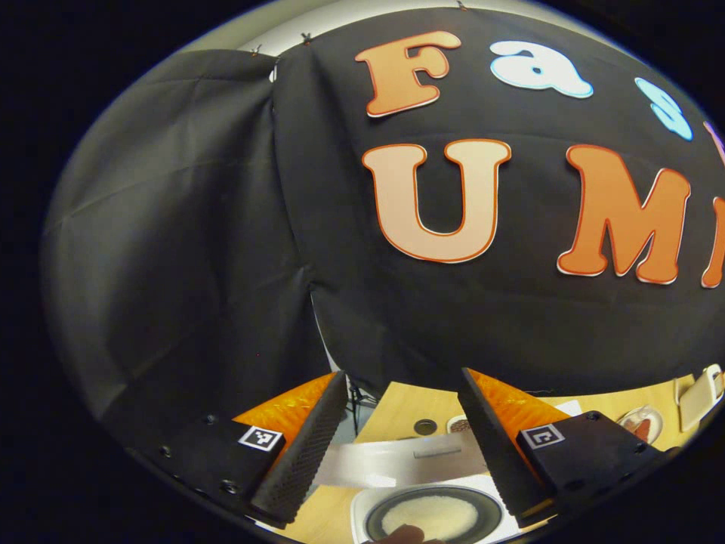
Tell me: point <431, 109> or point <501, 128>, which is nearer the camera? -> point <501, 128>
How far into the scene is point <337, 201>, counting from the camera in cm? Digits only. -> 64.5
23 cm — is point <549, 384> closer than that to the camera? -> No.
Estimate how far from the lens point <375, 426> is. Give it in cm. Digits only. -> 48.0
